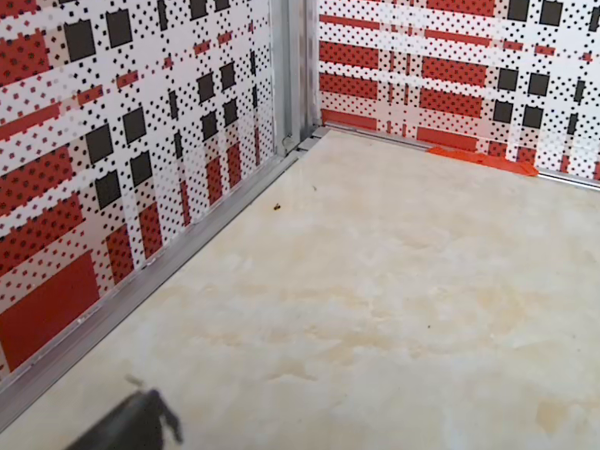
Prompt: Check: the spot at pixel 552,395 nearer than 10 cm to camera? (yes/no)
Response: no

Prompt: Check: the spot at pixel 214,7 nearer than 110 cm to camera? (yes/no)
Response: yes

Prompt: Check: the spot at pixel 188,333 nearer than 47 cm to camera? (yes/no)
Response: yes

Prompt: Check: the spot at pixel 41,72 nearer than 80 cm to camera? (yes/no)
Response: yes

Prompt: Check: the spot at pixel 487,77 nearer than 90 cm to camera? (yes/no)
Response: yes

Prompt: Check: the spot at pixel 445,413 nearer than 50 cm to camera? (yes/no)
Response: yes

